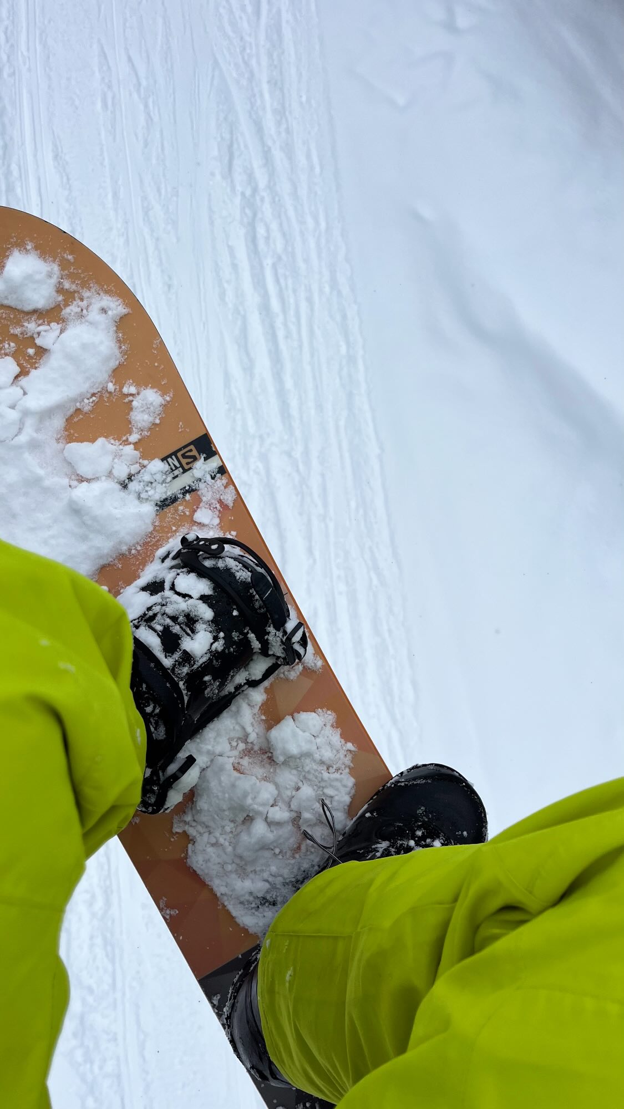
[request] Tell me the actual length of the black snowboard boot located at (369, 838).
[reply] 300 mm
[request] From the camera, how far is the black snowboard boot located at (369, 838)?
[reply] 666 mm
